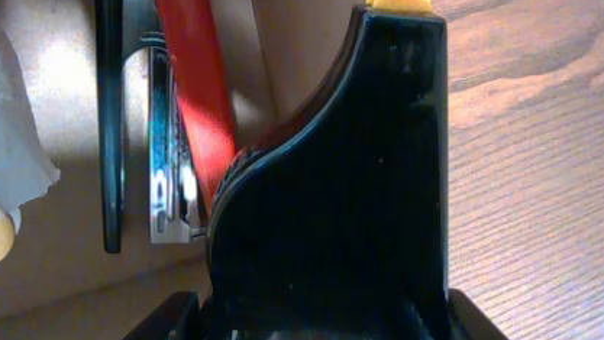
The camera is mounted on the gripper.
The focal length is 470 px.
Query: Where along the depth axis is the thin black stick, counting from the camera, in centimetres? Return JSON.
Result: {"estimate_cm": 15.6}
Query: Give me the depth of the spot at pixel [54, 197]. [centimetres] Return JSON.
Result: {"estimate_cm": 16.3}
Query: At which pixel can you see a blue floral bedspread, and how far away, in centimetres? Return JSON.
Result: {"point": null, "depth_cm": null}
Query: Is it the case that the spot at pixel [354, 136] is closer to the camera than the spot at pixel [100, 172]? Return JSON.
Result: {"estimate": true}
